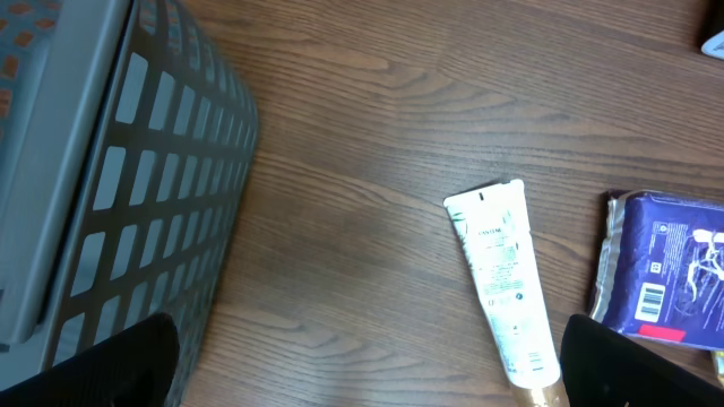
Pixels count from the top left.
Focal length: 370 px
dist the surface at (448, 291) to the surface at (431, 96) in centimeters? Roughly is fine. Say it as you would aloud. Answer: Twenty centimetres
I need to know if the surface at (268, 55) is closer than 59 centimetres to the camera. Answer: Yes
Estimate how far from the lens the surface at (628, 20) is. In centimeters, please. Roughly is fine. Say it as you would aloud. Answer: Thirty-six centimetres
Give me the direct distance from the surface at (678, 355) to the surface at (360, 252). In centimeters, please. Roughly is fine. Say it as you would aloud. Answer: Thirty-four centimetres
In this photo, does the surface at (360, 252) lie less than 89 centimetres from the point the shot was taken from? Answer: Yes
